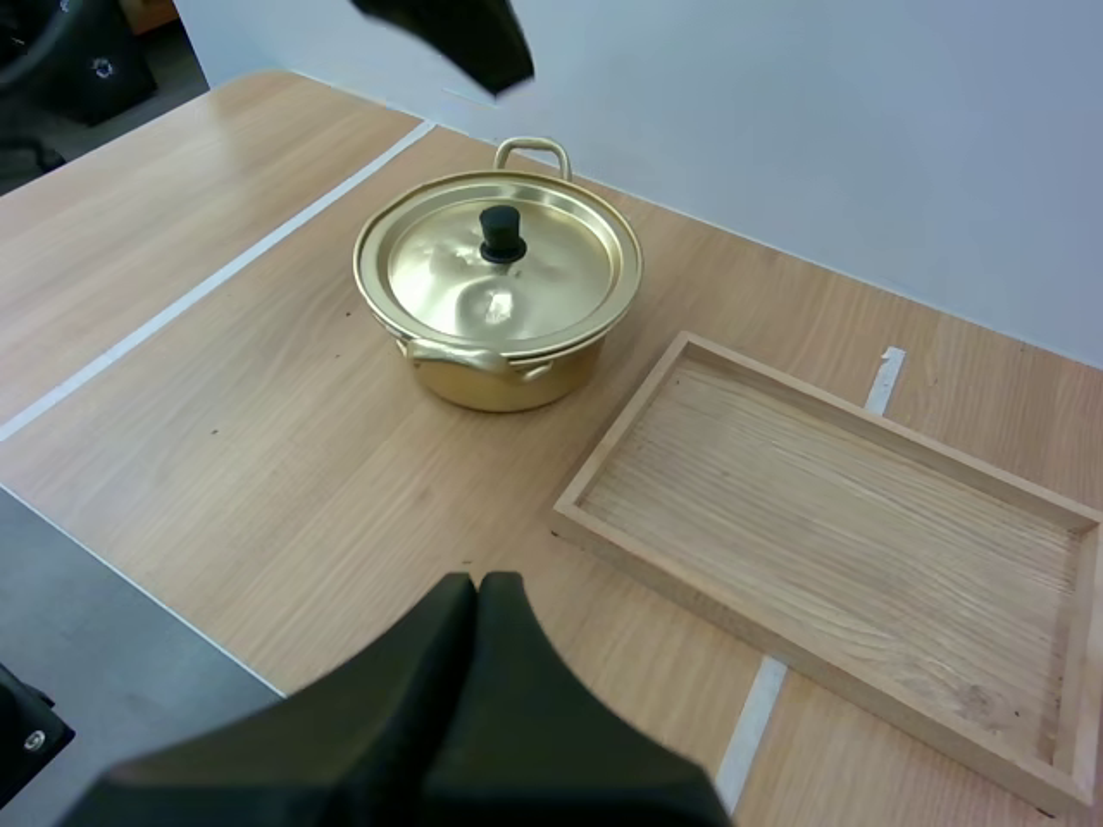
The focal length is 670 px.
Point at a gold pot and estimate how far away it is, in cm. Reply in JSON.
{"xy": [500, 274], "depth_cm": 38.2}
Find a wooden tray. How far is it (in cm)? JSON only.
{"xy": [917, 578], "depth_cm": 34.9}
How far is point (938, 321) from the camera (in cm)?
48.2
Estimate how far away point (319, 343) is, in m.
0.450
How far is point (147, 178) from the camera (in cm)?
56.1
